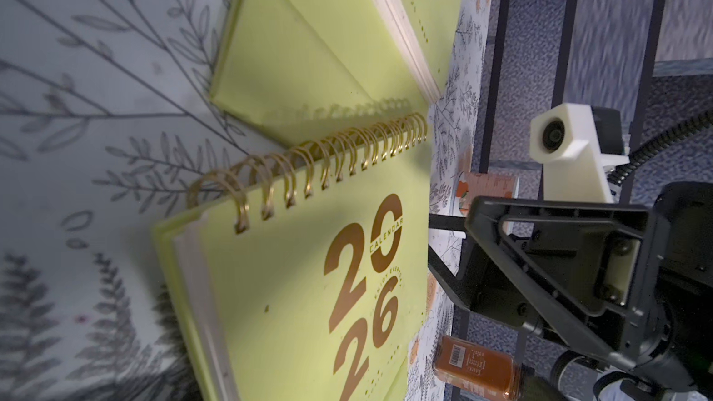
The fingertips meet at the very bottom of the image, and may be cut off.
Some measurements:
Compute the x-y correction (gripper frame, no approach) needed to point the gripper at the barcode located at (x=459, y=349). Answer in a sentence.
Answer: Go 0.104 m to the right and 0.206 m down.
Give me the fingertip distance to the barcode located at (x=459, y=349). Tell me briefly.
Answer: Around 0.303 m, I'd say.
